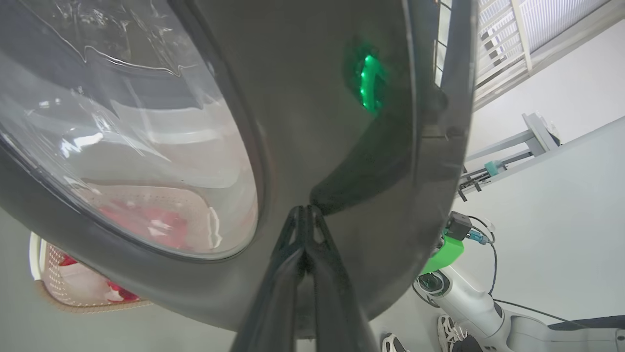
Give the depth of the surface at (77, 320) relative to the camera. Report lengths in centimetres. The distance from the camera to the surface at (77, 320) is 43.8 cm.
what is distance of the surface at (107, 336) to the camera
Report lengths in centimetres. The surface at (107, 336) sits 45.7 cm from the camera.
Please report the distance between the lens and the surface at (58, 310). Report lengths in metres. The surface at (58, 310) has a depth from the camera of 0.427 m.
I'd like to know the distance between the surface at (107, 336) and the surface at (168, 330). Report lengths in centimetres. From the surface at (107, 336) to the surface at (168, 330) it is 11.5 cm.
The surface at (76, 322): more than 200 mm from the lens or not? yes
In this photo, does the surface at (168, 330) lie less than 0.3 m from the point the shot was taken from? no
